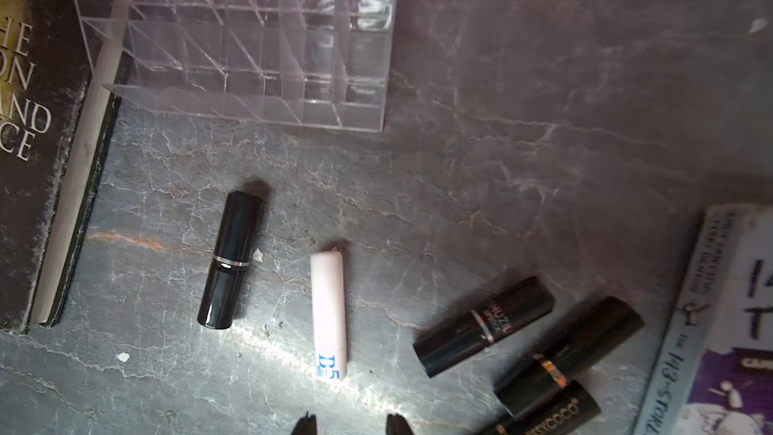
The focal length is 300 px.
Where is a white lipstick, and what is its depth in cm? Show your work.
Position in the image: (327, 316)
Opposite edges: (312, 315), (346, 313)
Size in pixels = sqrt((346 - 312)^2 + (315 - 313)^2) = 34 px
True size: about 1.9 cm
Depth = focal length * true size / size in pixels = 300 * 1.9 / 34 = 16.8 cm
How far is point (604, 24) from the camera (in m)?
0.16
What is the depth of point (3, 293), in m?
0.18
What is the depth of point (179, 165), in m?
0.19
